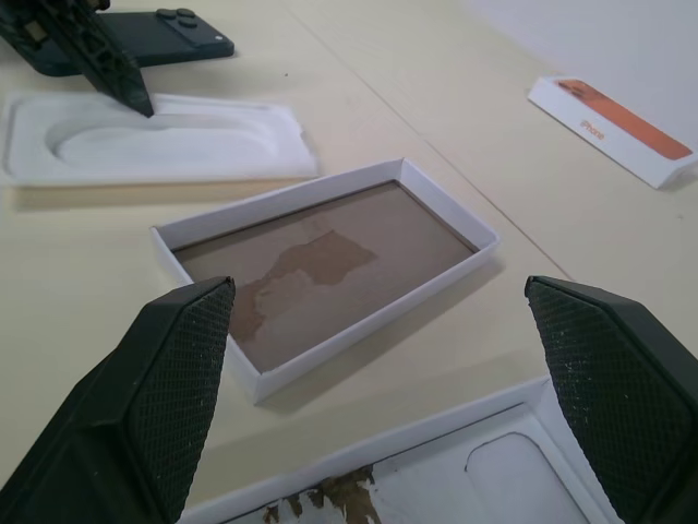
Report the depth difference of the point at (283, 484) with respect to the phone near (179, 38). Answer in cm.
-22.3cm

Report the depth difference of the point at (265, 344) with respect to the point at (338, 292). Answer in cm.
-3.8cm

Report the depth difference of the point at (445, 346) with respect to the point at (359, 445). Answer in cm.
6.4cm

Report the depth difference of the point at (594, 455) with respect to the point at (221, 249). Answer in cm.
-16.6cm

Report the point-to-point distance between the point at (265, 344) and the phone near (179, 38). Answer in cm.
31.6cm

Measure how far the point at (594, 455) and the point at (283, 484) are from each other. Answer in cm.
11.7cm

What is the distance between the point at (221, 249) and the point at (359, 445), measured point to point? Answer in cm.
13.0cm

